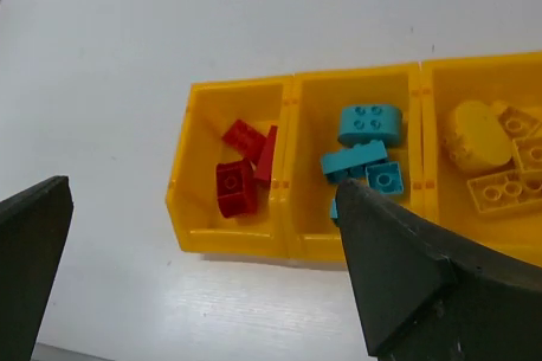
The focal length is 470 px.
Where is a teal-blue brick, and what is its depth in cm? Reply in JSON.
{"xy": [366, 123], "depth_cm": 45.7}
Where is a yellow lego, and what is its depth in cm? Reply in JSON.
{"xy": [499, 194], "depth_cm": 39.4}
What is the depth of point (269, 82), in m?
0.484
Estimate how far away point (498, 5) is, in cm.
50.3
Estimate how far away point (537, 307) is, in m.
0.055
